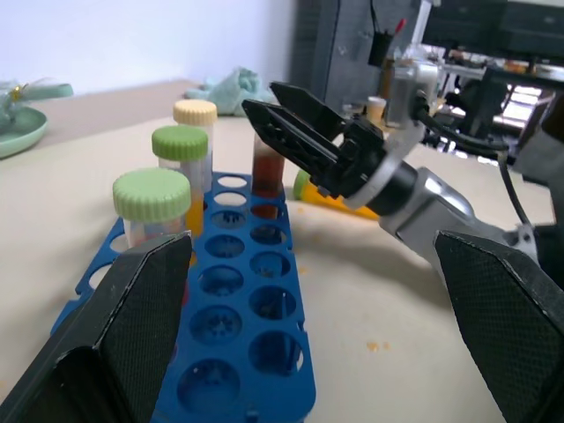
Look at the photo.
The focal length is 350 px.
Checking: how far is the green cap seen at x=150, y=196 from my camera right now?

152 mm

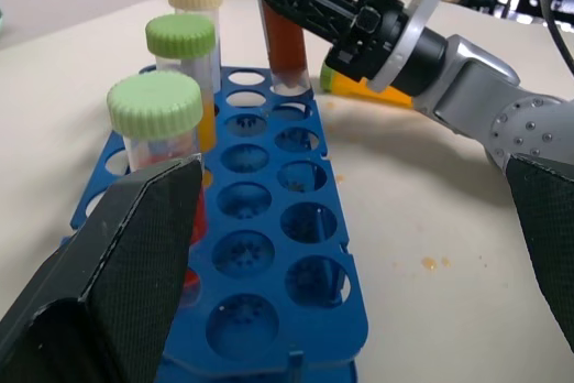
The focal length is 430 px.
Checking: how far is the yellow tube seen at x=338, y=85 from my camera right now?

400 mm

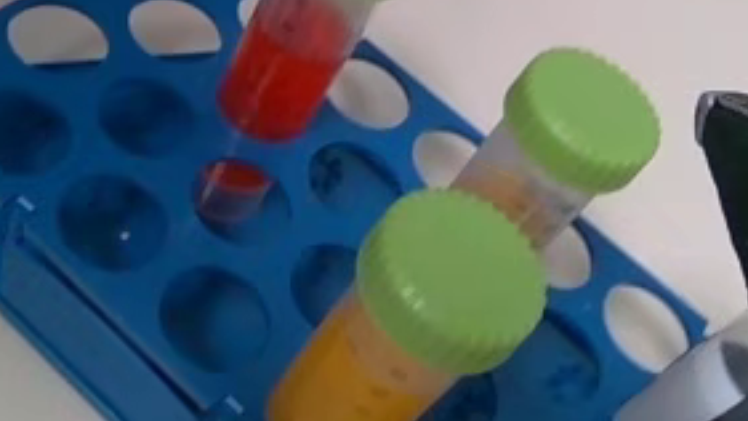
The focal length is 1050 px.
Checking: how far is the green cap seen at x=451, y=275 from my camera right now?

194 mm

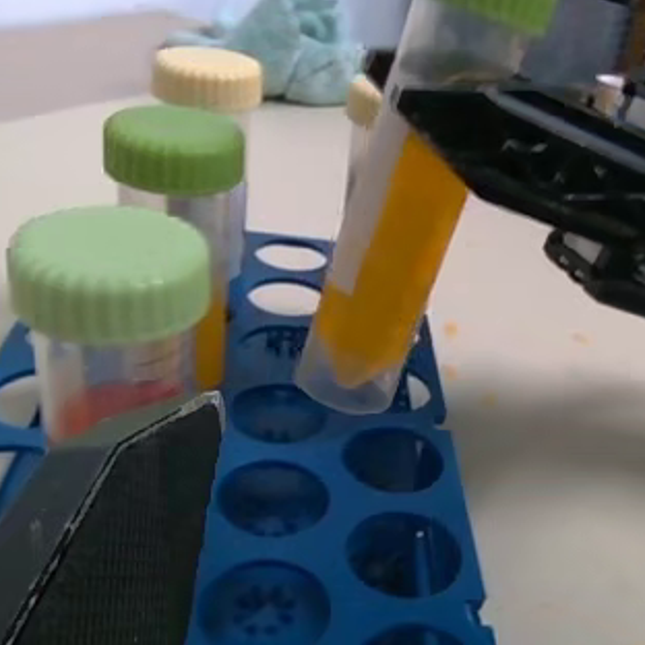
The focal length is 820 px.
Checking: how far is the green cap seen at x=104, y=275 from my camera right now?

138 mm

